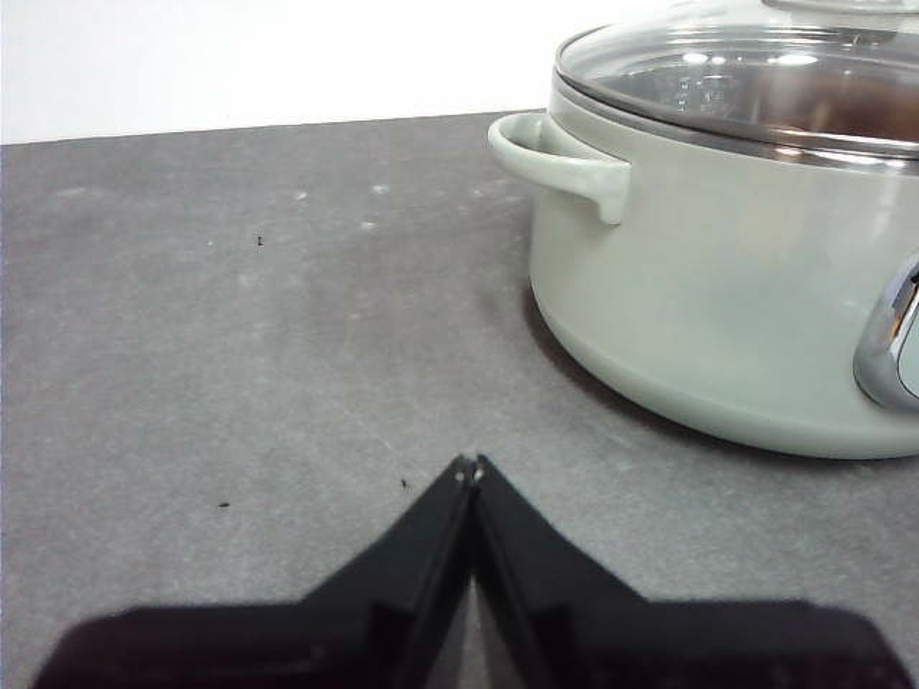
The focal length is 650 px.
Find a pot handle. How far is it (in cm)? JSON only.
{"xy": [598, 178], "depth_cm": 24.0}
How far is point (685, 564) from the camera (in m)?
0.24
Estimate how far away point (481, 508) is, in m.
0.10
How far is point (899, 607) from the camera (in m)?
0.23
